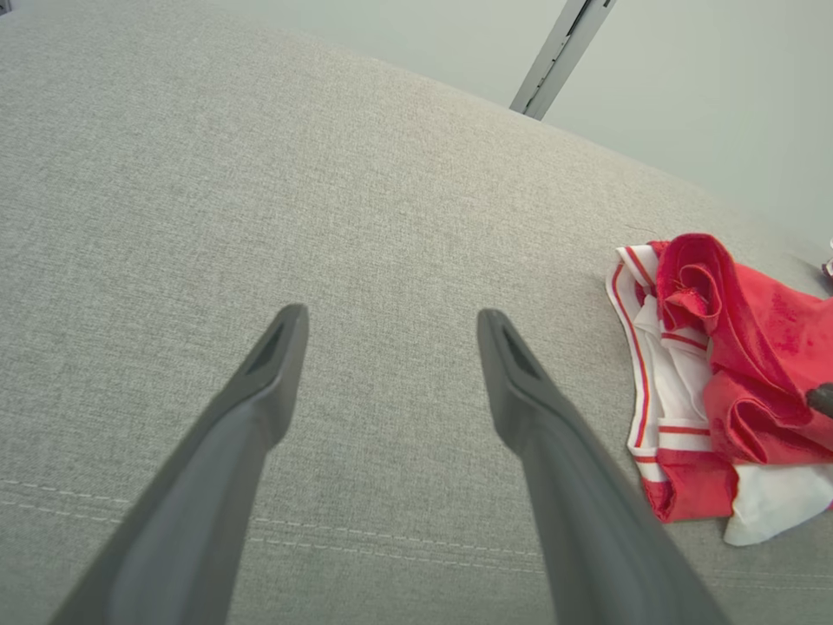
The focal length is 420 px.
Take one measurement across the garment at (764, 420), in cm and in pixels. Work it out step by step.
Physical size ≈ 16.2 cm
Edges: (729, 252), (787, 529)
Size in pixels = √((787 - 729)² + (529 - 252)²) = 283 px
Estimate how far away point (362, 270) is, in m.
0.24
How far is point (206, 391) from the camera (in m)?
0.18
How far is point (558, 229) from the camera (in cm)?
32.4
